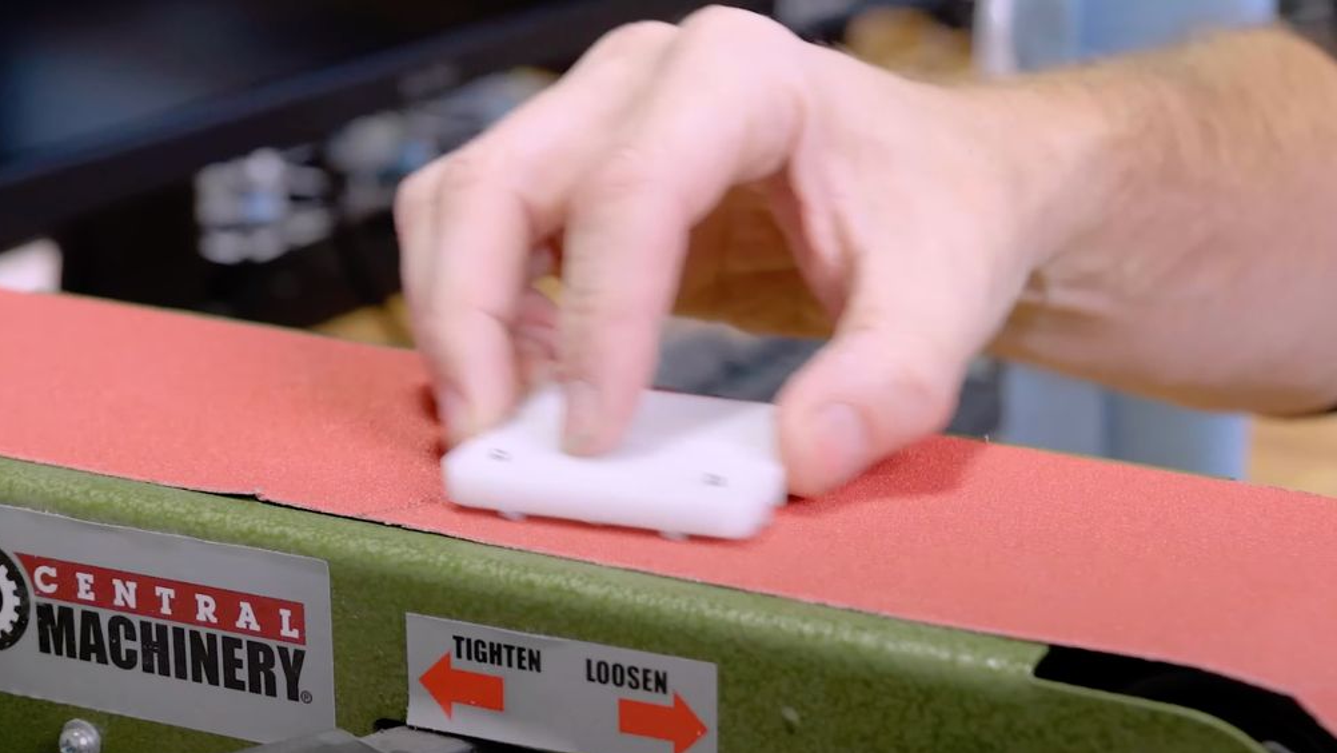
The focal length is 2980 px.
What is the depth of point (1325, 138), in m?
0.91
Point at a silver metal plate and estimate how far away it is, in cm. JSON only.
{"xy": [118, 618], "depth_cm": 62.5}
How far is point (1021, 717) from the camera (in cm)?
54.6
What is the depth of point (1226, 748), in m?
0.53
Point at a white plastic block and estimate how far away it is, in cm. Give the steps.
Location: (638, 475)
Edges: (442, 469), (782, 469)
Span in pixels = 782 - 442 = 340 px
Real span ≈ 7.1 cm
Distance from the camera = focal length * real span / span in pixels = 2980 * 7.1 / 340 = 62.2 cm
